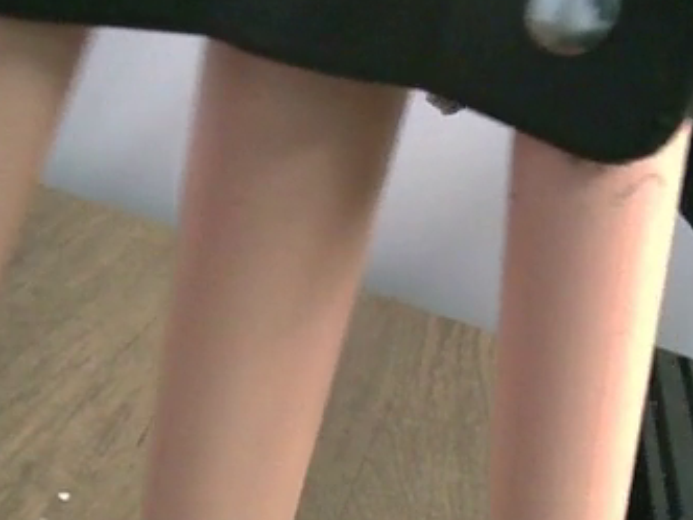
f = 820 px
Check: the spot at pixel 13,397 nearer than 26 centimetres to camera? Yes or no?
no
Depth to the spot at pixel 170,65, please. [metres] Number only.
0.648
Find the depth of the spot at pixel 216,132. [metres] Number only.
0.072
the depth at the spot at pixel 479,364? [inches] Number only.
22.7
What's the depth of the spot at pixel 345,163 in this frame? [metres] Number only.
0.074
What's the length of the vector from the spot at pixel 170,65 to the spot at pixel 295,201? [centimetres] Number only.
60.6
